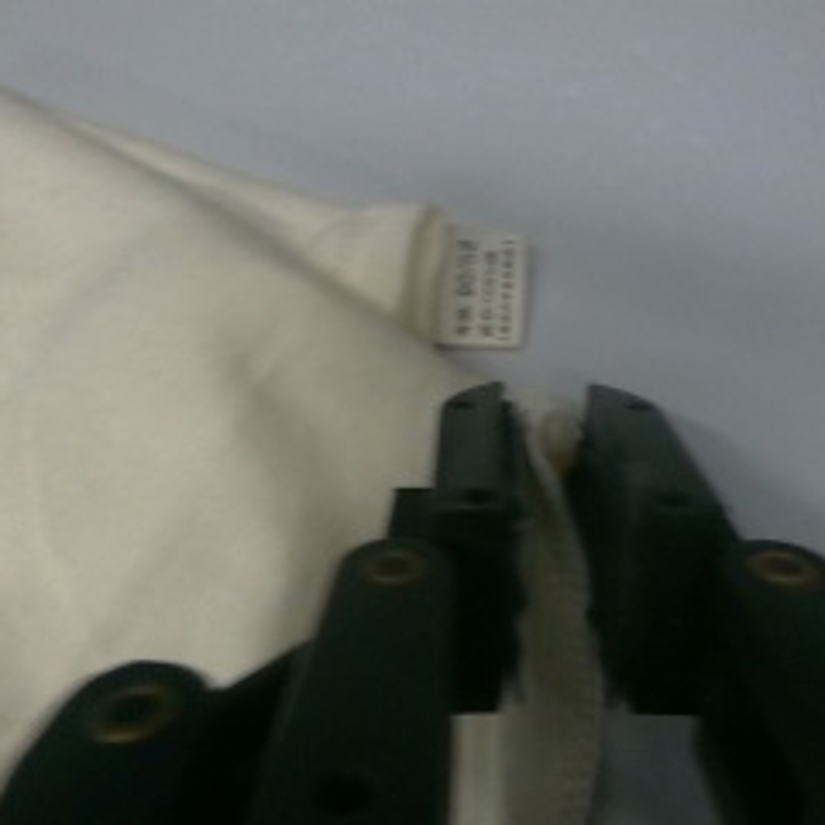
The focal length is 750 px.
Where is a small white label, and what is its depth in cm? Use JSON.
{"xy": [482, 280], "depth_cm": 12.5}
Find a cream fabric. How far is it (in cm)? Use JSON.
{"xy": [97, 383], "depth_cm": 9.7}
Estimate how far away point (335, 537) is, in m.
0.09
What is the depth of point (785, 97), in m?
0.14
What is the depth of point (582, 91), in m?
0.14
